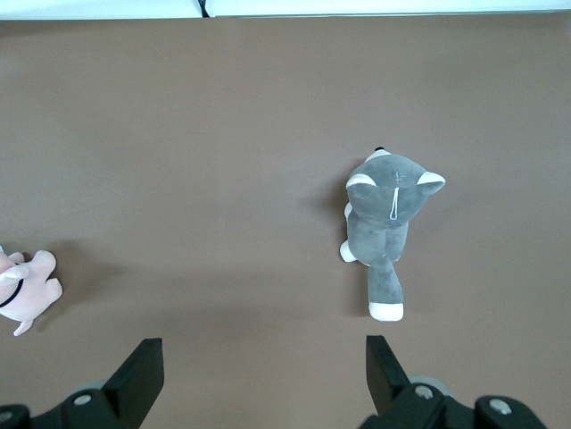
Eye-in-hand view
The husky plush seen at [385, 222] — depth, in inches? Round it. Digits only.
20
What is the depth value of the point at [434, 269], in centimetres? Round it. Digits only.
64
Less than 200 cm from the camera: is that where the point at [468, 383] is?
yes
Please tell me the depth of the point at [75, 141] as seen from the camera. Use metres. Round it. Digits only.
0.64
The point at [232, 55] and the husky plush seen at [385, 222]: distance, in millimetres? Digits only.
416
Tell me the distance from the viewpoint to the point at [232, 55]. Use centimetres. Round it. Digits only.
64
